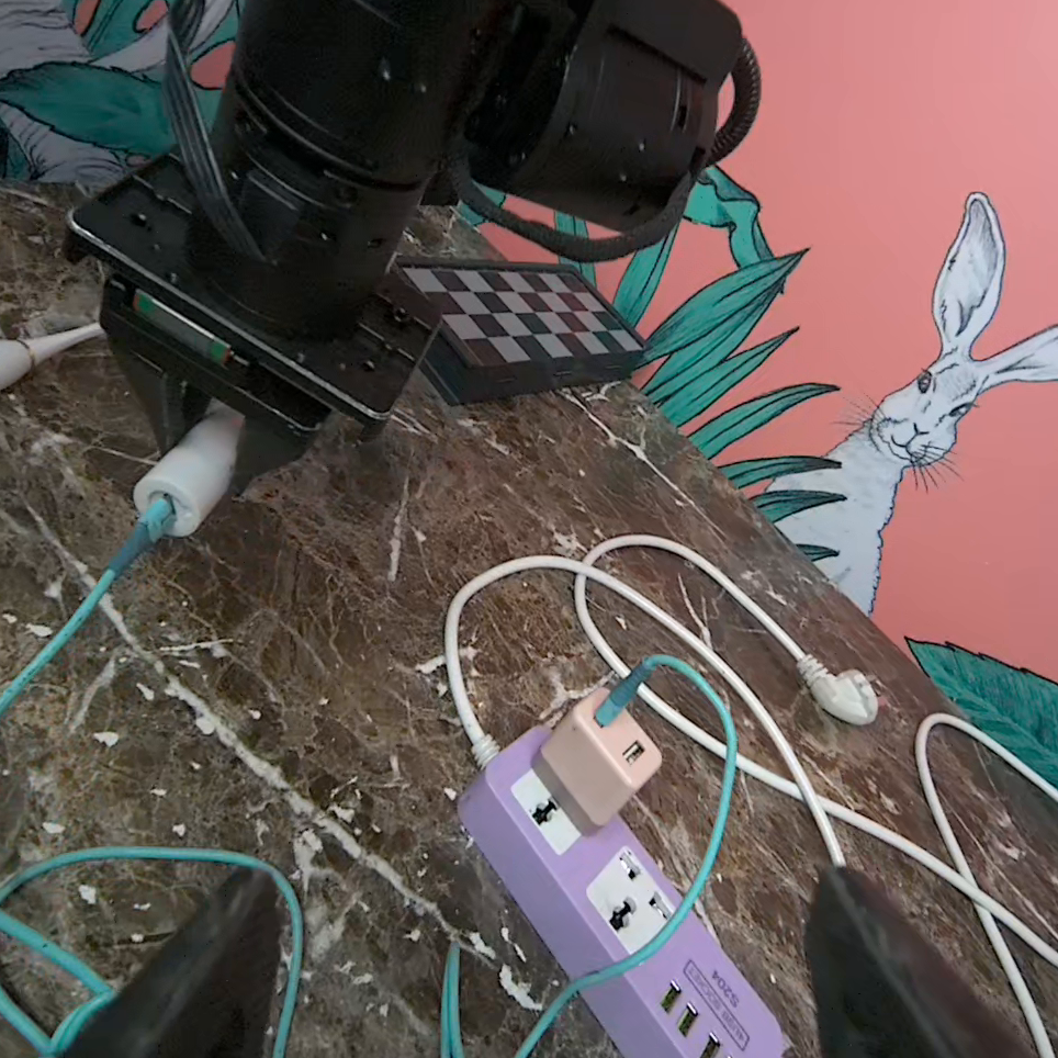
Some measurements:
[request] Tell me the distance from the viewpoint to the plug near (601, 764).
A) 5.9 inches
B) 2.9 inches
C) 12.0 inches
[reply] C) 12.0 inches
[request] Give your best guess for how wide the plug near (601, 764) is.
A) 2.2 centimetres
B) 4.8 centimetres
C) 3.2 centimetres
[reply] B) 4.8 centimetres
